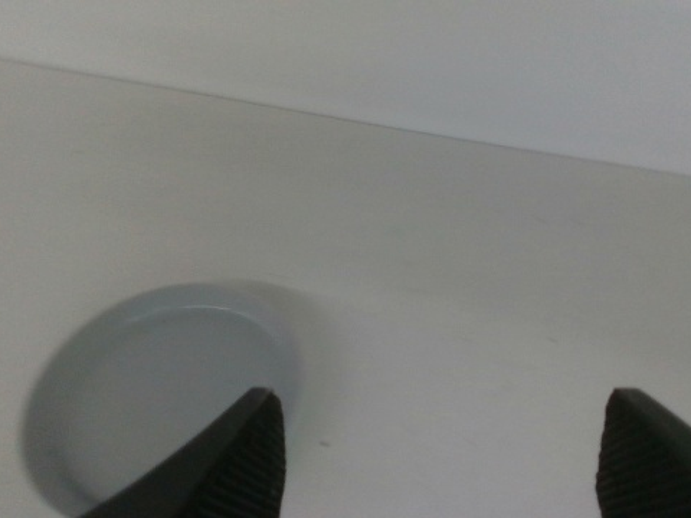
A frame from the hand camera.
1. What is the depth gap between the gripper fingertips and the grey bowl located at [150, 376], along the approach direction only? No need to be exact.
325 millimeters along the approach axis.
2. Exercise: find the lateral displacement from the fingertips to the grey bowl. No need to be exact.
199 millimeters to the left, more or less.
